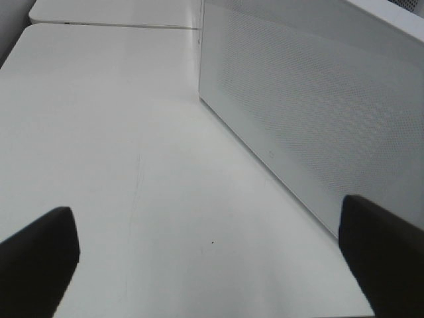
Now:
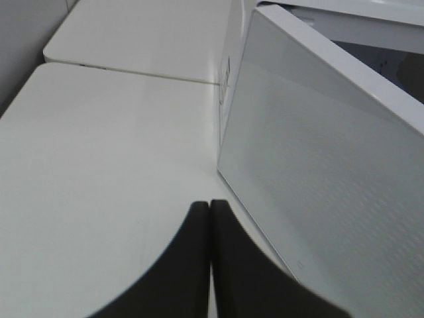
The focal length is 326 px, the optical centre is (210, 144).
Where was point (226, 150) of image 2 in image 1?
[203, 73]
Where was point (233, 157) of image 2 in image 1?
[210, 78]
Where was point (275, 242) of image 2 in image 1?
[252, 146]
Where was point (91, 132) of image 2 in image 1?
[81, 78]
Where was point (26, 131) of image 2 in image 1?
[22, 82]
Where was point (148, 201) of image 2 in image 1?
[139, 128]
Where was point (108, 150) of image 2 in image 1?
[98, 91]
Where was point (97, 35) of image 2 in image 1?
out of view
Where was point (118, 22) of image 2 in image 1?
out of view
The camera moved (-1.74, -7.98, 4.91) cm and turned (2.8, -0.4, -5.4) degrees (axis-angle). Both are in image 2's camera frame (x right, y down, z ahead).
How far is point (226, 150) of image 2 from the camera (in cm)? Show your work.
Same point in image 1: (203, 73)
Lens distortion: small
Without the rotation = (203, 73) rotated by (-2.8, 0.4, 5.4) degrees = (211, 89)
Shift in y = 89 − 150 = -61 px
Pixels from centre = 89 − 144 = -55 px
Depth = (focal length × move down − pixels from centre × move ahead) ÷ shift = (326 × (-7.98) − (-55) × 4.91) ÷ (-61) = (-2601.48 − (-270.05)) ÷ (-61) = -2331.43 ÷ (-61) = 38.2 cm
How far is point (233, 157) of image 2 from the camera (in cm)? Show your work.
Same point in image 1: (210, 78)
Lens distortion: small
Without the rotation = (210, 78) rotated by (-2.8, 0.4, 5.4) degrees = (218, 95)
Shift in y = 95 − 157 = -62 px
Pixels from centre = 95 − 144 = -49 px
Depth = (focal length × move down − pixels from centre × move ahead) ÷ shift = (326 × (-7.98) − (-49) × 4.91) ÷ (-62) = (-2601.48 − (-240.59)) ÷ (-62) = -2360.89 ÷ (-62) = 38.1 cm
